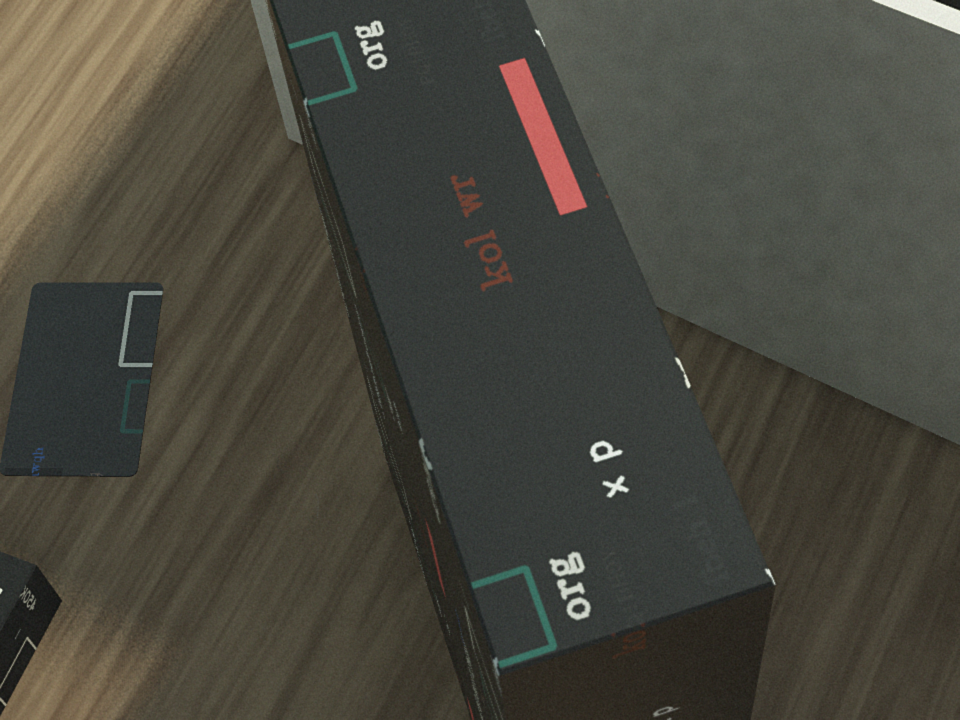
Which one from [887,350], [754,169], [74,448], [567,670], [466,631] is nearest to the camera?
[567,670]

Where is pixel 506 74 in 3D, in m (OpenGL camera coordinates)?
(0.006, 0.066, -0.435)

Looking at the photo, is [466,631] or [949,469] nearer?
[466,631]

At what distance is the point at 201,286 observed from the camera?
2.466 feet

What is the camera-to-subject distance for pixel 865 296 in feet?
2.113

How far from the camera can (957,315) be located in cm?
62.4

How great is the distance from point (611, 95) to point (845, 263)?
9.8cm

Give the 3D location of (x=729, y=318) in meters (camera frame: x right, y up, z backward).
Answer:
(0.094, 0.016, -0.707)

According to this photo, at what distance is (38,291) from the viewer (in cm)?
75.5

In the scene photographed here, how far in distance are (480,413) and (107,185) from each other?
1.392ft

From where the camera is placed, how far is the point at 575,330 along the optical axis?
0.401m

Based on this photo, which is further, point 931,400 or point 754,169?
point 931,400

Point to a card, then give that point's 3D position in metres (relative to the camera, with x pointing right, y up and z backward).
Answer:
(83,380), at (-0.156, -0.008, -0.733)

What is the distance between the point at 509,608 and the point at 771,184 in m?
0.285

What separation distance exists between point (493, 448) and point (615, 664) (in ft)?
0.167

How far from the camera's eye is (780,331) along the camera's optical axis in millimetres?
695

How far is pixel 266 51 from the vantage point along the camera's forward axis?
72.9 cm

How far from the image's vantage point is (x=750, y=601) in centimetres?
37.4
